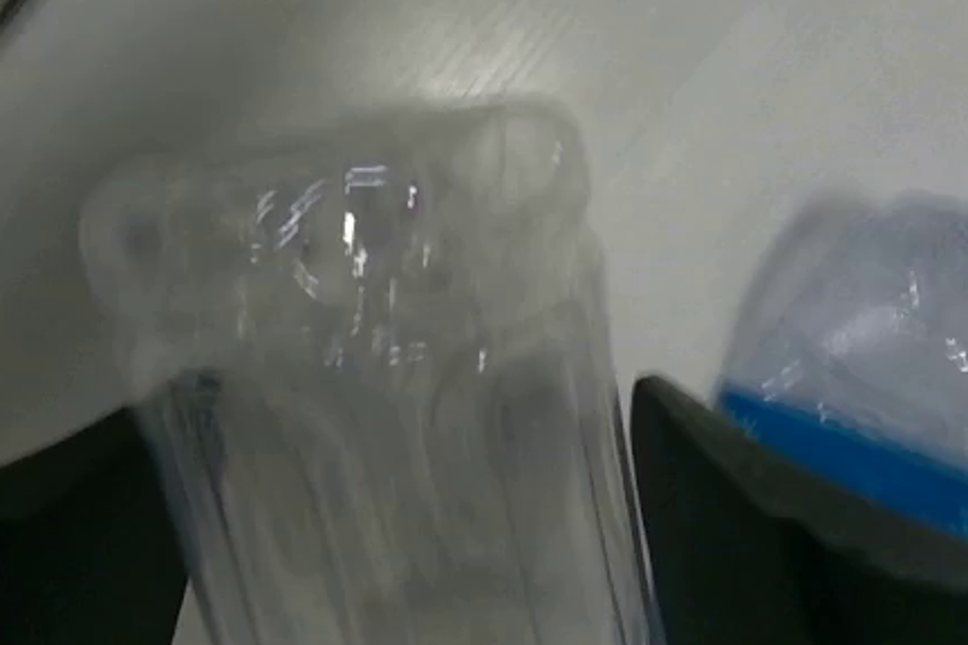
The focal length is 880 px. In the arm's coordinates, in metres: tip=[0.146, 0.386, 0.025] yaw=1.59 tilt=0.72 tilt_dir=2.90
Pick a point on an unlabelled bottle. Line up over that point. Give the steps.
Unlabelled bottle: at (391, 509)
Spot straight below the gripper: (408, 371)
Error right in the picture ≈ -0.004 m
Error up in the picture ≈ -0.027 m
Picture right, in the arm's axes = (cos(yaw), sin(yaw)) = (cos(1.59), sin(1.59)) = (-0.019, 1.000)
Picture up, in the arm's axes = (-sin(yaw), cos(yaw)) = (-1.000, -0.019)
Move = error right × picture right + error up × picture up = -0.004 × (-0.019, 1.000) + (-0.027) × (-1.000, -0.019) = (0.027, -0.003) m
New position = tip + move = (0.146, 0.386) + (0.027, -0.003) = (0.173, 0.383) m
Distance to move = √(0.027² + (-0.003)²) = 0.027 m
Lined up before the move (within 0.02 m)? 0.027 ≥ 0.02, so no
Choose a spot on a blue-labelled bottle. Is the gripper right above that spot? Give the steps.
Blue-labelled bottle: at (962, 399)
Spot straight below the gripper: (408, 371)
Error right in the picture ≈ 0.086 m
Error up in the picture ≈ 0.000 m
Picture right, in the arm's axes = (cos(yaw), sin(yaw)) = (cos(1.59), sin(1.59)) = (-0.019, 1.000)
Picture up, in the arm's axes = (-sin(yaw), cos(yaw)) = (-1.000, -0.019)
Move = error right × picture right + error up × picture up = 0.086 × (-0.019, 1.000) + 0.000 × (-1.000, -0.019) = (-0.002, 0.086) m
New position = tip + move = (0.146, 0.386) + (-0.002, 0.086) = (0.144, 0.472) m
Distance to move = √((-0.002)² + 0.086²) = 0.086 m
Lined up (within 0.02 m)? 0.086 ≥ 0.02, so no
